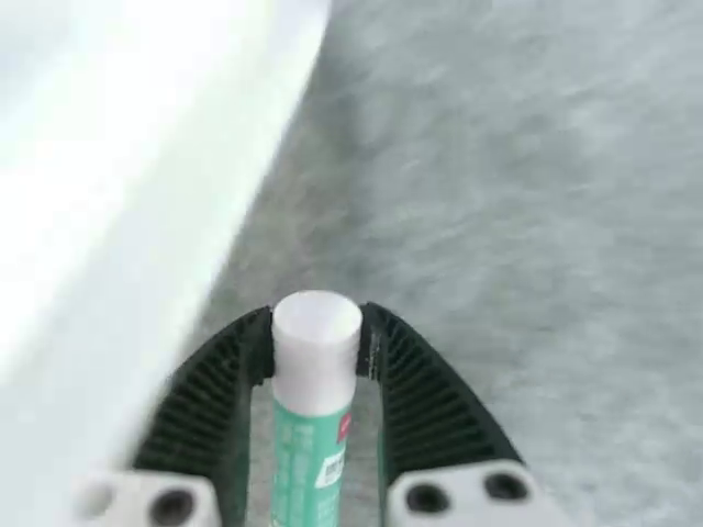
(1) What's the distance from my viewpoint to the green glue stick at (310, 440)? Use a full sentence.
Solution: Along the camera's viewing axis, the green glue stick at (310, 440) is 5 inches out.
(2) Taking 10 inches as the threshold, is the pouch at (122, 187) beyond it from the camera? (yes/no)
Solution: No
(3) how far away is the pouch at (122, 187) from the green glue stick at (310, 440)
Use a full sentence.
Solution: From the green glue stick at (310, 440) to the pouch at (122, 187) it is 3 inches.
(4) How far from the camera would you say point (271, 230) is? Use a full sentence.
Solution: The distance between the lens and point (271, 230) is 6 inches.
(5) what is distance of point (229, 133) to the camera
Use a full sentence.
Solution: The distance from the camera to point (229, 133) is 5 inches.
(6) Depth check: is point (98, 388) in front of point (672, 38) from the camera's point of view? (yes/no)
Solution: No
